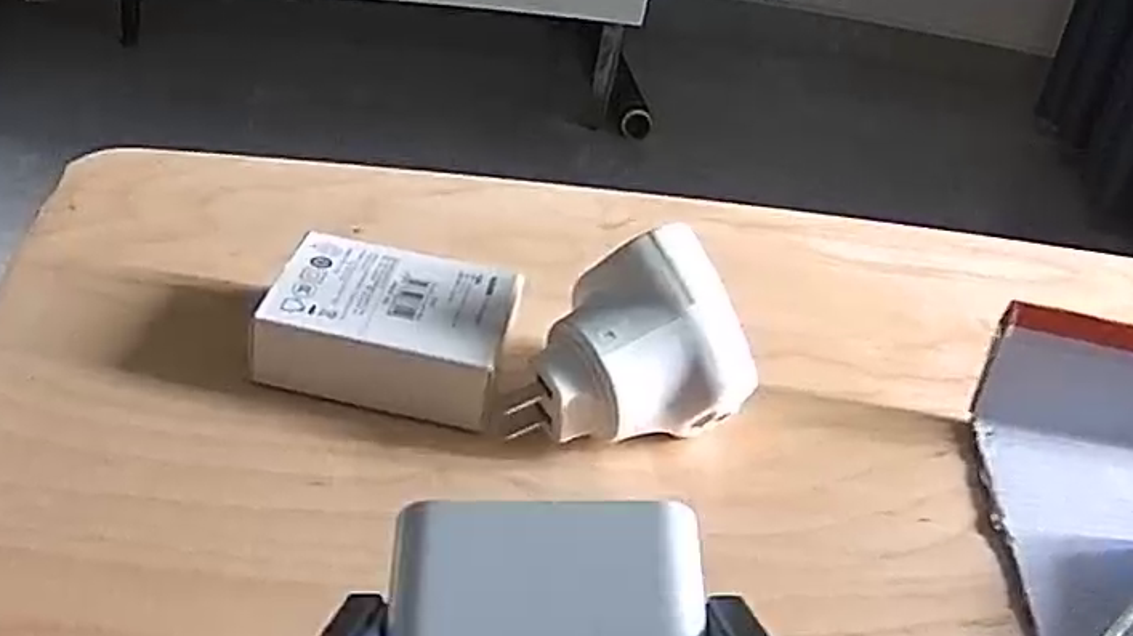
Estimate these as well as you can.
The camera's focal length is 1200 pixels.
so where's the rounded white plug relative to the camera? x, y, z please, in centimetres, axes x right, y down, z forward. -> (3.1, -0.7, 34.4)
